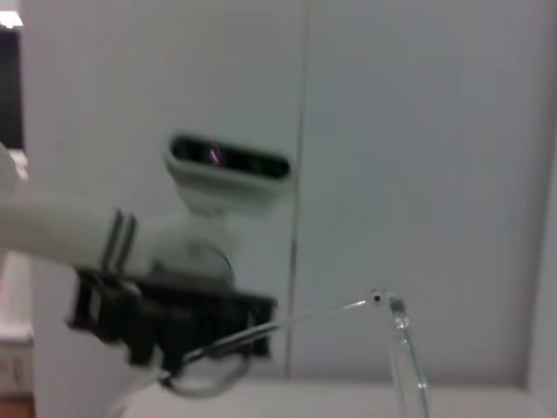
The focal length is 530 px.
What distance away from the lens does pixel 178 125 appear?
77.4 cm

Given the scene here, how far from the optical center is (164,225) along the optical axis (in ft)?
1.413

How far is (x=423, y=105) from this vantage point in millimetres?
805

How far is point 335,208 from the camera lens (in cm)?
82.6

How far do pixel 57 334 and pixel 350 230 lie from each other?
46.9 centimetres

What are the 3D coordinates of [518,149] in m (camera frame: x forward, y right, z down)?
(0.830, 0.365, -0.095)

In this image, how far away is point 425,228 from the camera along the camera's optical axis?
84.7 centimetres

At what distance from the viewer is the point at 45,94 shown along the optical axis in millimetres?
749

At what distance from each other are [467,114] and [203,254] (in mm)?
552

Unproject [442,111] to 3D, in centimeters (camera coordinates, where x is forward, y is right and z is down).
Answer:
(81.0, 24.2, -15.0)

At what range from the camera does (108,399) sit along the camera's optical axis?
81.8cm

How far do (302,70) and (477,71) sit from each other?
0.871 feet

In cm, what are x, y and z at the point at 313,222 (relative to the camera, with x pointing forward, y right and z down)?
(82.7, 4.6, 1.9)

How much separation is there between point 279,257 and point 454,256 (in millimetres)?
285

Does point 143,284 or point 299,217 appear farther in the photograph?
point 299,217

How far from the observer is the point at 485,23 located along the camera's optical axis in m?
0.785

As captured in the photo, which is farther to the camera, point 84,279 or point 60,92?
point 60,92

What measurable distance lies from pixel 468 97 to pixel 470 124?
0.040 metres

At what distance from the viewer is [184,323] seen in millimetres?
377

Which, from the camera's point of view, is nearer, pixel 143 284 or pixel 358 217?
pixel 143 284

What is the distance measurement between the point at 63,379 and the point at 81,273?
471mm
